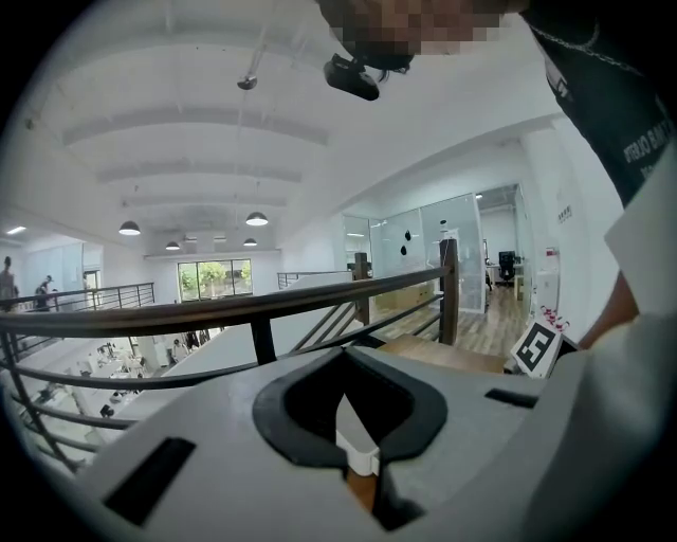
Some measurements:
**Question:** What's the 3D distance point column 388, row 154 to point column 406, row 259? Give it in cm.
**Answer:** Around 288.2 cm, point to point.

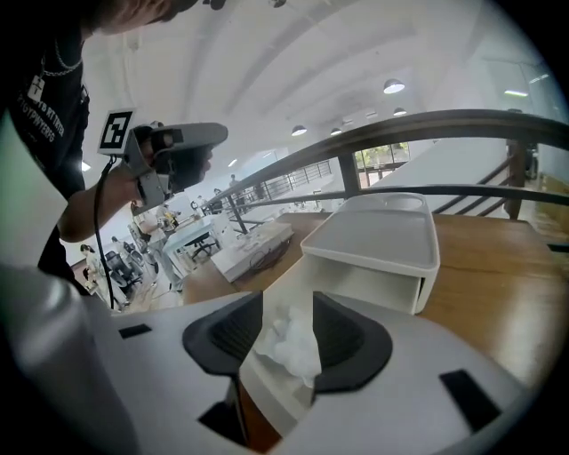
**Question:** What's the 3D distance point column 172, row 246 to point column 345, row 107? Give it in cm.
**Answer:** Around 761.4 cm, point to point.

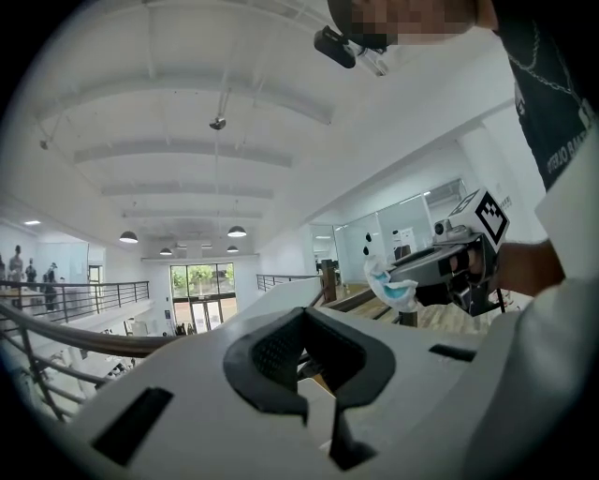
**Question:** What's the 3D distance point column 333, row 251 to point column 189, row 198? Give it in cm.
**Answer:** Around 511.9 cm, point to point.

